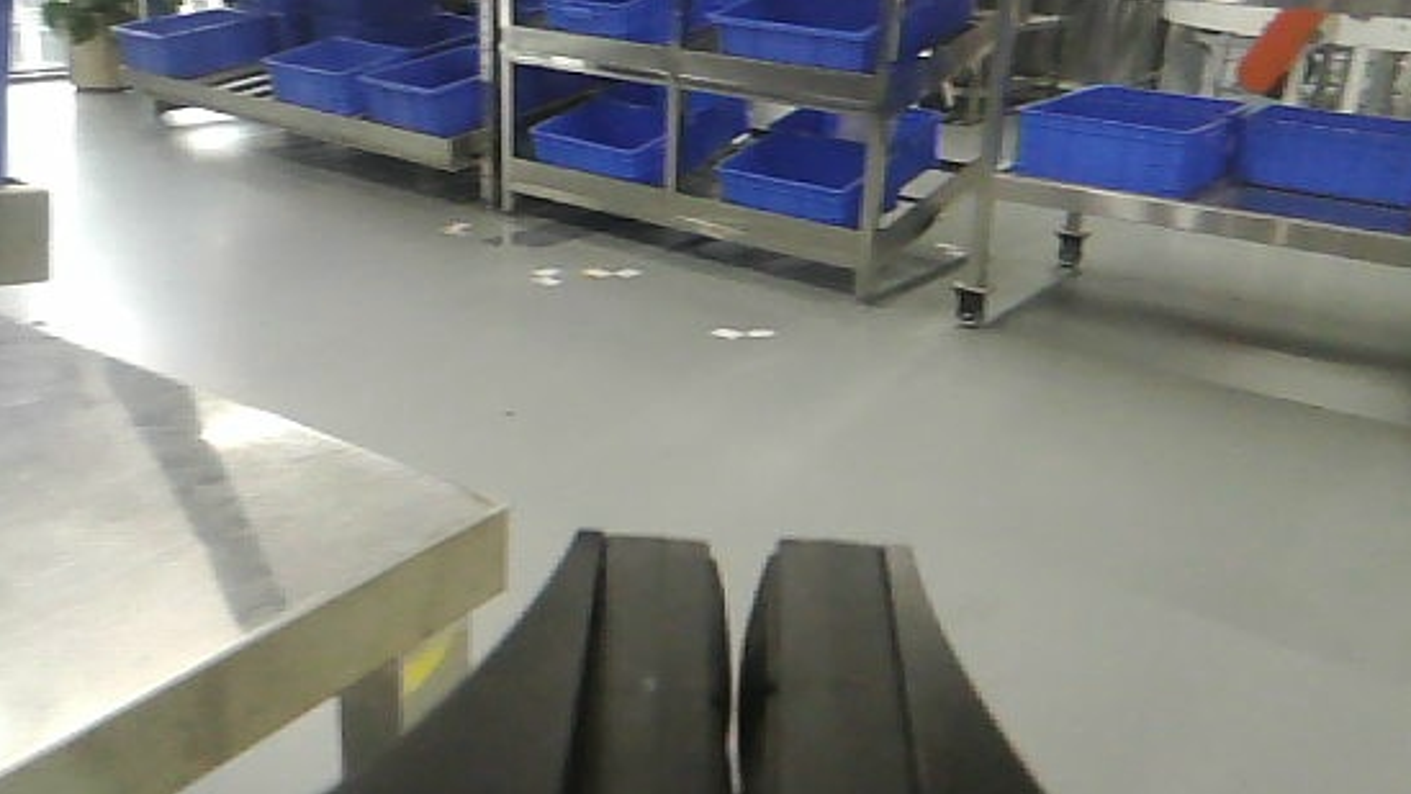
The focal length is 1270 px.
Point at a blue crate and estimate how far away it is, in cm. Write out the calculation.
Position in the image: (1294, 147)
Edges: (1331, 195), (1341, 114)
Size in pixels = √((1341 - 1331)² + (195 - 114)²) = 82 px
Actual size ≈ 18.8 cm
Distance = focal length · actual size / size in pixels = 1270 · 18.8 / 82 = 291.2 cm
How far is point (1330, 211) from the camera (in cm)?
267.0
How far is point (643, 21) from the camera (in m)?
3.418
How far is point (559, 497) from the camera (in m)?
2.115
